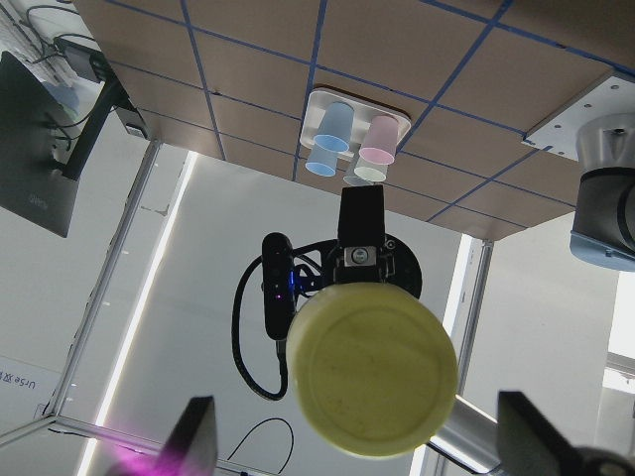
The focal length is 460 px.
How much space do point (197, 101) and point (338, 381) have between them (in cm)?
110.7

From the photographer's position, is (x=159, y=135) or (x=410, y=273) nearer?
(x=410, y=273)

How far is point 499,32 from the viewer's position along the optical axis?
655mm

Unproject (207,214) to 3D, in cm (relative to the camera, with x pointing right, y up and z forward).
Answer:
(-58.0, 12.2, 239.7)

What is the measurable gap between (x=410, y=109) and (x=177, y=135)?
81.5cm

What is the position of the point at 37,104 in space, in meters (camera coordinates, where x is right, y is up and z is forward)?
(-0.684, 0.324, 1.113)

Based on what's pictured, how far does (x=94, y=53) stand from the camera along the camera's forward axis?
120.1 centimetres

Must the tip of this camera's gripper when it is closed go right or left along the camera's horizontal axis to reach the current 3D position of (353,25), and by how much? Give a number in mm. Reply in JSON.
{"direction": "right", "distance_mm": 42}

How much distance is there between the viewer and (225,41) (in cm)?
86.5

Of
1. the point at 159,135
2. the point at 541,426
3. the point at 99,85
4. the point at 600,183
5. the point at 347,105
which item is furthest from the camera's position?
the point at 159,135

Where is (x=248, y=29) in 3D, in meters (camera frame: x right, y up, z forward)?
(-0.125, 0.368, 0.812)

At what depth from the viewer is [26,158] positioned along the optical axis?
1097mm

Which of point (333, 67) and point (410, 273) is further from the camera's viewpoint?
point (333, 67)

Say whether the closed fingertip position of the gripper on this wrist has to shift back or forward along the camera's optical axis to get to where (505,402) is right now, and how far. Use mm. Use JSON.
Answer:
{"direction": "back", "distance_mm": 21}

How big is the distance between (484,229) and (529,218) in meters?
0.206

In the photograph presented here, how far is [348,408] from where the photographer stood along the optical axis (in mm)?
167

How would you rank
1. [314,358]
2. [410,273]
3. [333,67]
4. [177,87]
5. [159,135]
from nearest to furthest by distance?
[314,358], [410,273], [333,67], [177,87], [159,135]

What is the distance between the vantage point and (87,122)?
4.028 ft

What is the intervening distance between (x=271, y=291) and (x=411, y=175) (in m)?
0.923

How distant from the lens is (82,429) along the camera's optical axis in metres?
1.366

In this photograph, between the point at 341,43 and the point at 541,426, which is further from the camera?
the point at 341,43

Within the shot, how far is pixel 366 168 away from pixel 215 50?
40.2 centimetres

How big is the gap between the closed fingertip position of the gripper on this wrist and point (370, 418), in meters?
0.012

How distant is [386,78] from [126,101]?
0.809 meters

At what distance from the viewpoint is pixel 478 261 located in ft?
5.460

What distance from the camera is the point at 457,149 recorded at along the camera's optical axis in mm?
1023

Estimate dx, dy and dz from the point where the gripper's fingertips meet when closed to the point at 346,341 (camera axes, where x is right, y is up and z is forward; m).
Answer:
(-0.002, 0.019, 0.012)
